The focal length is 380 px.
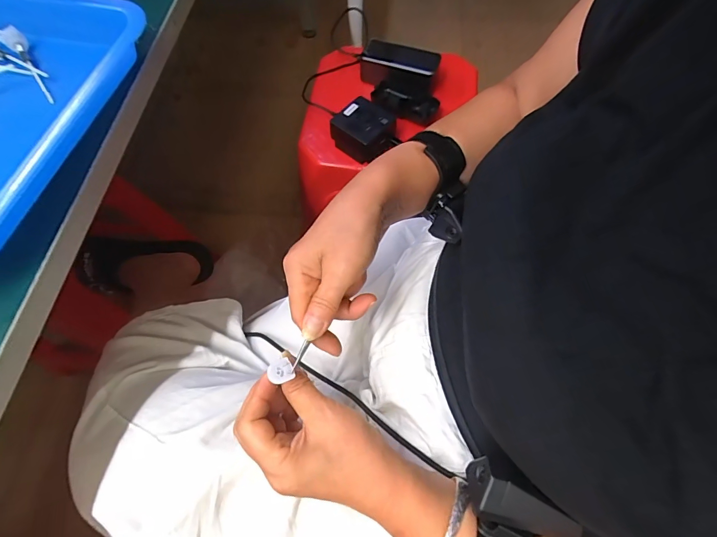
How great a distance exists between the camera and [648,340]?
0.18m

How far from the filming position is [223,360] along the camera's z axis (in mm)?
386

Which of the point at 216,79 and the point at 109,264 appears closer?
the point at 109,264

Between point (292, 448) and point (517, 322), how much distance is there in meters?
0.17

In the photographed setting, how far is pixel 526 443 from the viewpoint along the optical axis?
0.21 meters

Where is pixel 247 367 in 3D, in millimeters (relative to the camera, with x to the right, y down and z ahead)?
(-117, 104, 397)

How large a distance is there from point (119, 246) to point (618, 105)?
69.4 centimetres

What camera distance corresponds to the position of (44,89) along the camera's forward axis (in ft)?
0.99

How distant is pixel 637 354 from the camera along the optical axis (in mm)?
183

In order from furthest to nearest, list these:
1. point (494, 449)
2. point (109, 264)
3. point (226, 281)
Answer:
point (226, 281) → point (109, 264) → point (494, 449)

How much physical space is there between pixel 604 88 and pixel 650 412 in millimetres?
198

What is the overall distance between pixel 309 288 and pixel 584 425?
0.630 feet

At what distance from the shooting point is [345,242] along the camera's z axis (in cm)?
27.8

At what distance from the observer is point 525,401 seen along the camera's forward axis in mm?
211

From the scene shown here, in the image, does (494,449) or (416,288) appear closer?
(494,449)

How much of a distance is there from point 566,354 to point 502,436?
64 millimetres

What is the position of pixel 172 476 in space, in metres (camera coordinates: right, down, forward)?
(-0.140, 0.156, 0.285)

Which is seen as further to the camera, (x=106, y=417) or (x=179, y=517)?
(x=106, y=417)

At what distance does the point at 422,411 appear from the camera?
311 millimetres

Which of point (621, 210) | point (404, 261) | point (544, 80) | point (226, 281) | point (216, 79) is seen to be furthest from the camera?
point (216, 79)

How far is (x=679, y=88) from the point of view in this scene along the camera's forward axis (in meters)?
0.21

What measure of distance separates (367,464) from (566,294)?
0.540ft

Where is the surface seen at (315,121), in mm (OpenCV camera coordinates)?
(-73, -249, 639)
